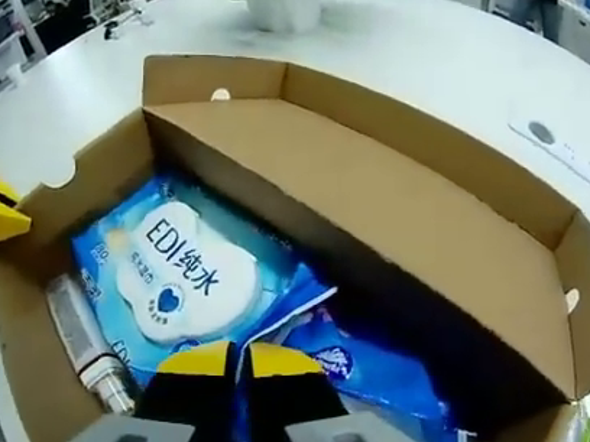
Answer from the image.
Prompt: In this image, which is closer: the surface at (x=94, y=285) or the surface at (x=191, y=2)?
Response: surface at (x=94, y=285)

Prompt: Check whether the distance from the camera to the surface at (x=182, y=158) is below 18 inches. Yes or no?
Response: Yes.

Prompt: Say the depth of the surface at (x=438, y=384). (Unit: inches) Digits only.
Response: 4.1

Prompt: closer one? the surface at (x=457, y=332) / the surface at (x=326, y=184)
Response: surface at (x=457, y=332)

